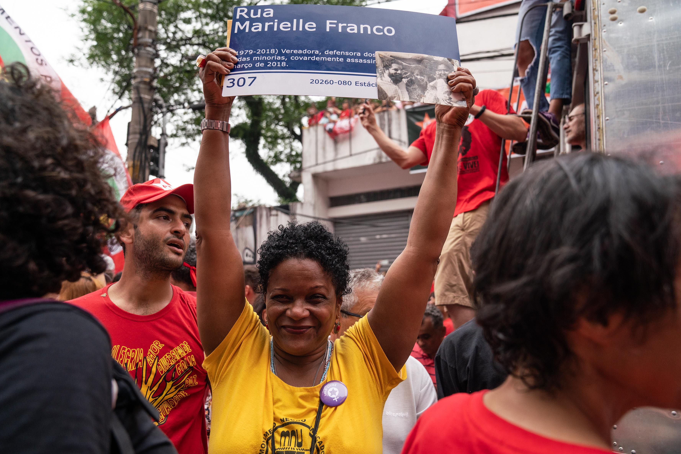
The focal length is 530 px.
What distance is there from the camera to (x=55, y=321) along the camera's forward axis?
0.88 meters

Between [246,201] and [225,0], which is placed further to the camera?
[246,201]

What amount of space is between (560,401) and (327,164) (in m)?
12.6

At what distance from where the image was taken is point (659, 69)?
2181 millimetres

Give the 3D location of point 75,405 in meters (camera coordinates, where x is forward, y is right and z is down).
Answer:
(0.83, -0.41, 0.28)

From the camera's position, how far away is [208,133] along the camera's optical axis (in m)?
2.00

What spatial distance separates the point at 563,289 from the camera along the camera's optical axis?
0.86 metres

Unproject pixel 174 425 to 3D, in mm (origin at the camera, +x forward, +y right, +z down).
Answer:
(2302, -718, 858)

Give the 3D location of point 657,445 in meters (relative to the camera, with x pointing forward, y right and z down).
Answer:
(1.85, 1.10, 0.76)

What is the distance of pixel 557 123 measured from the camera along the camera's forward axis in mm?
3835

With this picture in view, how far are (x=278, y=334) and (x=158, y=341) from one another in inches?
29.0

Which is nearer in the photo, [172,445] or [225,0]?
[172,445]

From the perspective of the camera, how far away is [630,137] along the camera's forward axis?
220cm

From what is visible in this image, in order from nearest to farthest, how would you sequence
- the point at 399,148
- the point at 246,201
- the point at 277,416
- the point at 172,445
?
the point at 172,445
the point at 277,416
the point at 399,148
the point at 246,201

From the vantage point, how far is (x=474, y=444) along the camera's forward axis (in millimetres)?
951

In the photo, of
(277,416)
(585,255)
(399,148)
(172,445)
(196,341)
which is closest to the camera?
(585,255)

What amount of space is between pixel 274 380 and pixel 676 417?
1402mm

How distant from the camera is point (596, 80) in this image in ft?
7.67

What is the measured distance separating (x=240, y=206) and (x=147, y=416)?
46.8 ft

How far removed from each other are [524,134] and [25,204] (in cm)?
345

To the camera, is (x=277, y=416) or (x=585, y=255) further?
(x=277, y=416)

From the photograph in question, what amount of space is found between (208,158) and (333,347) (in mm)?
880

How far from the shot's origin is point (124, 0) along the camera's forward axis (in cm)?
1441
